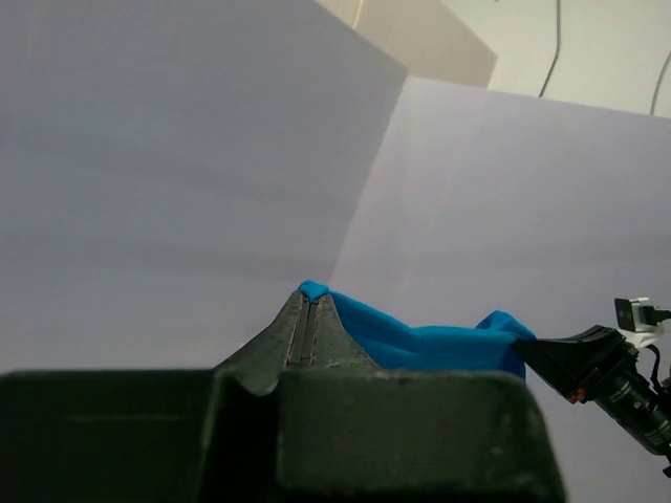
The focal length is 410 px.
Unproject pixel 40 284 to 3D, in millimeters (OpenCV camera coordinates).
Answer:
(-518, 52, 734)

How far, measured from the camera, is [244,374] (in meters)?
0.076

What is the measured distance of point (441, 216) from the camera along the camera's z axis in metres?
1.024

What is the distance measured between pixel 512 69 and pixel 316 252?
1.541 metres

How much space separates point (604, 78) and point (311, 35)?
1549 mm

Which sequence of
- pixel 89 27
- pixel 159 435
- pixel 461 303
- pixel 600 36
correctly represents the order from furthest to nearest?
pixel 600 36 → pixel 461 303 → pixel 89 27 → pixel 159 435

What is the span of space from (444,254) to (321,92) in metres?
0.483

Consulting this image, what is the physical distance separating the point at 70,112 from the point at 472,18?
214.1 centimetres

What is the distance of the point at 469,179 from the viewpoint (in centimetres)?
98.1

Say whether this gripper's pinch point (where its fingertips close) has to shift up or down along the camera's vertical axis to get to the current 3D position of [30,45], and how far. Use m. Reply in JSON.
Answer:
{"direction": "up", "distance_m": 0.321}

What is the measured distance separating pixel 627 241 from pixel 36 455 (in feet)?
3.109

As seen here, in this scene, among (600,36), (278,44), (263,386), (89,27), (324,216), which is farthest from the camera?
(600,36)

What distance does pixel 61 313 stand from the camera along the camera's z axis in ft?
2.557

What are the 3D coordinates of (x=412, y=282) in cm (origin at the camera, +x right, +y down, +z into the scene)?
(22.0, 7.0, 106.9)

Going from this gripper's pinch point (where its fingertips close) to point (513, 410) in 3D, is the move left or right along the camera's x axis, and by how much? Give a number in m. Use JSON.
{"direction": "right", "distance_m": 0.020}

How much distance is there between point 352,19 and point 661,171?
806mm

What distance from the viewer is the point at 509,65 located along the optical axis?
2010 mm

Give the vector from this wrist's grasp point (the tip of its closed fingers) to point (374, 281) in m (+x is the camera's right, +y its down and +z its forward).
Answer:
(0.137, 0.055, 1.000)

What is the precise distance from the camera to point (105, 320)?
2.768 ft

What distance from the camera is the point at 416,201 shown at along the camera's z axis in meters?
1.075

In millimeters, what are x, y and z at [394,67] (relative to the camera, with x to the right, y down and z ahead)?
(171, -479, 1043)

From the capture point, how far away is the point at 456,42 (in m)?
1.426

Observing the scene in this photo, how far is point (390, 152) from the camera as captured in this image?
1.136 m

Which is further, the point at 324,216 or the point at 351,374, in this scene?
the point at 324,216

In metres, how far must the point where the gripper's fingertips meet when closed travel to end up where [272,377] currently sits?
0.074

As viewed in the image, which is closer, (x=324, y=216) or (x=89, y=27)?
(x=89, y=27)

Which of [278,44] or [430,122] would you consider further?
[430,122]
